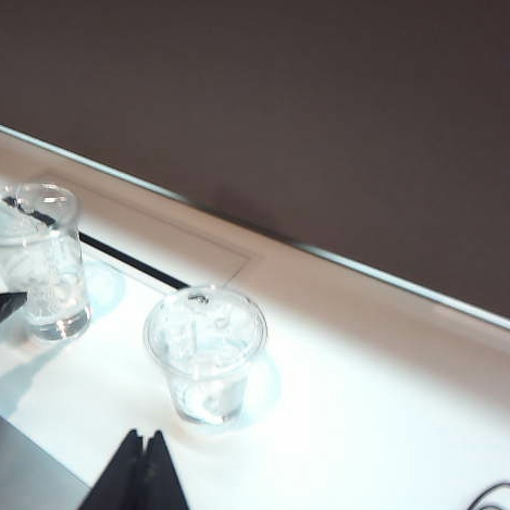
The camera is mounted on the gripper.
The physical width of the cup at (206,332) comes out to 3 inches.
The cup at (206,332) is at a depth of 15 inches.
